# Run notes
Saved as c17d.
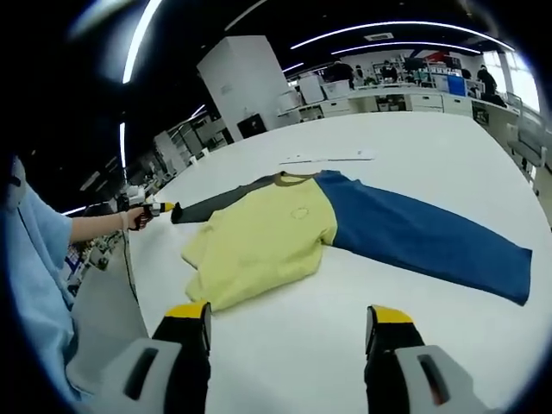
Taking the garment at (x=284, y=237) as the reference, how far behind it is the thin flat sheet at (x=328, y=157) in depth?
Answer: 18.5 centimeters.
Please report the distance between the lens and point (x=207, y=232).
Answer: 38.4 centimeters.
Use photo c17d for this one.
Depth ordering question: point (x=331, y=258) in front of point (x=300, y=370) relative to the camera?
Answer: Nope.
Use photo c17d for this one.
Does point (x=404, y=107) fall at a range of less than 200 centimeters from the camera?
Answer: Nope.
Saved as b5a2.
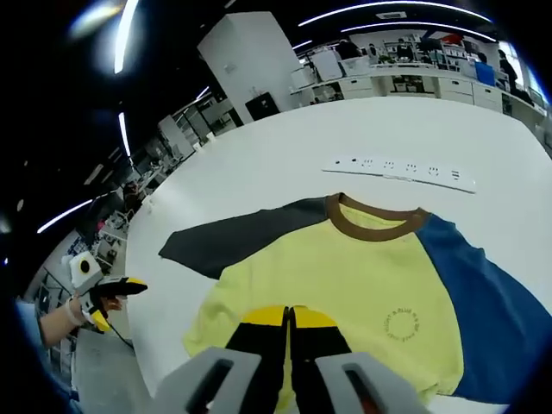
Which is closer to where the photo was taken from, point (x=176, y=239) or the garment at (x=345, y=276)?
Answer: The garment at (x=345, y=276).
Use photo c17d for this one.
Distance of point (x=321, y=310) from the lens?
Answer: 17.5 centimeters.
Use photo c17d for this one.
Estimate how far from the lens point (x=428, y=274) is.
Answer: 14.6 centimeters.
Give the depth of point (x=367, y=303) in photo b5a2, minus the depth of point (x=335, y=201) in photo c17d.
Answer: -14.7 centimeters.
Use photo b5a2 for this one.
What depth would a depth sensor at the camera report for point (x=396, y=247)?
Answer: 17.2 centimeters.
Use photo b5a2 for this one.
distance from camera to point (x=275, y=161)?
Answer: 47.5 centimeters.
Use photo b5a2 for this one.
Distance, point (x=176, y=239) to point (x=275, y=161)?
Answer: 34.2 centimeters.
